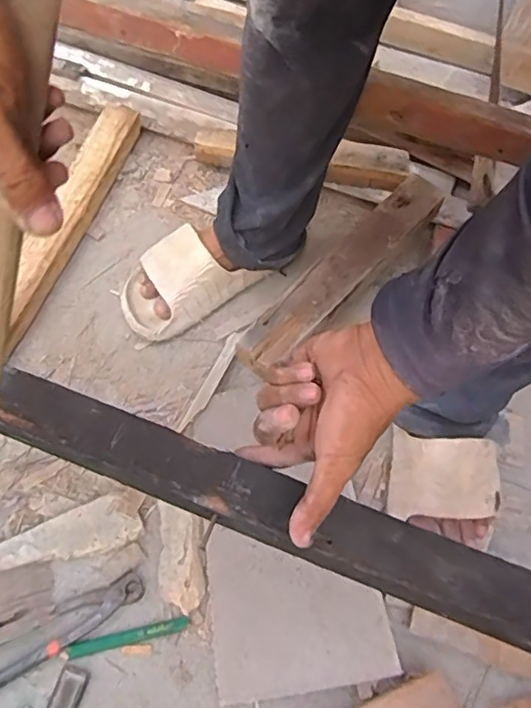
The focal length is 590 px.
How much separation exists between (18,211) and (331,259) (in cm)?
58.0

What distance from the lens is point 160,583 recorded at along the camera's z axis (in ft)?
2.134

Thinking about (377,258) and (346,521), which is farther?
(377,258)

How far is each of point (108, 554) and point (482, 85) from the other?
1074 mm

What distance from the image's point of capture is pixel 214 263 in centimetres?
80.9

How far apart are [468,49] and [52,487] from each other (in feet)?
3.594

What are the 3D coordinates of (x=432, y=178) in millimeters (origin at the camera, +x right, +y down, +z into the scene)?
(287, -302, 1017)

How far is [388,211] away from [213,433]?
16.87 inches

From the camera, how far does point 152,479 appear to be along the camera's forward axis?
0.462 m

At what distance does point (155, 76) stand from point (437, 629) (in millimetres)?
980

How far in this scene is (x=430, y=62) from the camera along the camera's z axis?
1.193 meters

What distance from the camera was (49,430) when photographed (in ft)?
1.560

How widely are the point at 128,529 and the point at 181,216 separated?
49.4 cm

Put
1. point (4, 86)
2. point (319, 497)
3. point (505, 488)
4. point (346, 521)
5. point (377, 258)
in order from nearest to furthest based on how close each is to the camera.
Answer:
point (4, 86)
point (319, 497)
point (346, 521)
point (505, 488)
point (377, 258)

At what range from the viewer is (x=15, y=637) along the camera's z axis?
617 mm

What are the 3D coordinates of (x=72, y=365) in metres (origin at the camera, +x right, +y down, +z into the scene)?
(-0.261, 0.016, 0.799)

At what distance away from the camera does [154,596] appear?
2.139ft

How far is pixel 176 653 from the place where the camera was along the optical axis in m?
0.627

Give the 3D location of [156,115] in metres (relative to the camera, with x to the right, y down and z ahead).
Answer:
(-0.193, -0.423, 1.045)

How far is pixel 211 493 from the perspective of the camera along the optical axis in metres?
0.458

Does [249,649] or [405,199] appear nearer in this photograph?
[249,649]

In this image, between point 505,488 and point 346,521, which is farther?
point 505,488

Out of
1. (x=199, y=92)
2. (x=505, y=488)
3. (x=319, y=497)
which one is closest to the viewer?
(x=319, y=497)
